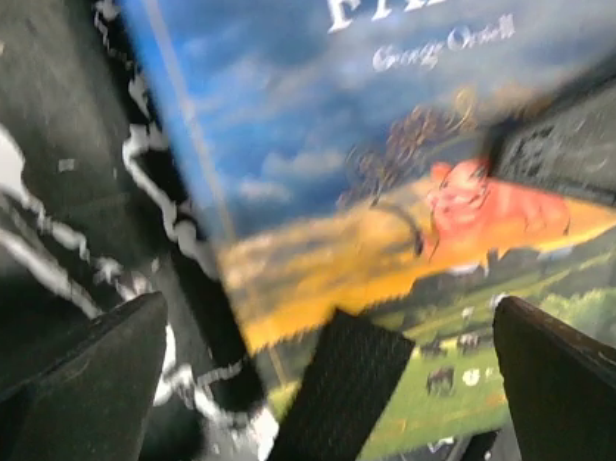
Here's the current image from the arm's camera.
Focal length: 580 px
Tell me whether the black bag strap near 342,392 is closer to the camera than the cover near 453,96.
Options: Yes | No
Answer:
No
